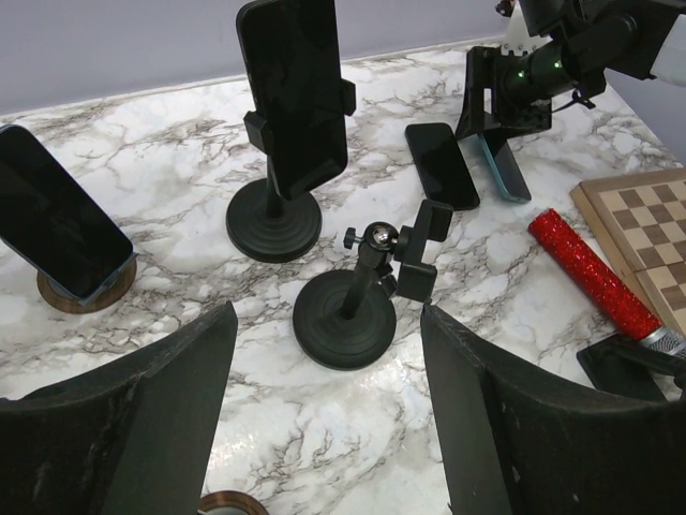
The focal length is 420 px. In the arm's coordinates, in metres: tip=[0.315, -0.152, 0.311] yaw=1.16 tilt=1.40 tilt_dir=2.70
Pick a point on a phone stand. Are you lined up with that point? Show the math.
Phone stand: pixel (344, 311)
Spot straight below the gripper: (293, 433)
Offset right in the picture ≈ 0.044 m
Offset up in the picture ≈ 0.114 m
Picture right, in the arm's axes = (cos(yaw), sin(yaw)) = (cos(1.16), sin(1.16)) = (0.399, 0.917)
Picture up, in the arm's axes = (-sin(yaw), cos(yaw)) = (-0.917, 0.399)
Move = offset right · picture right + offset up · picture up = 0.044 · (0.399, 0.917) + 0.114 · (-0.917, 0.399) = (-0.087, 0.086) m
Goal = tip + move = (0.315, -0.152) + (-0.087, 0.086) = (0.228, -0.066) m
Length of the move = √((-0.087)² + 0.086²) = 0.122 m
Lined up (within 0.02 m)? 0.122 ≥ 0.02, so no
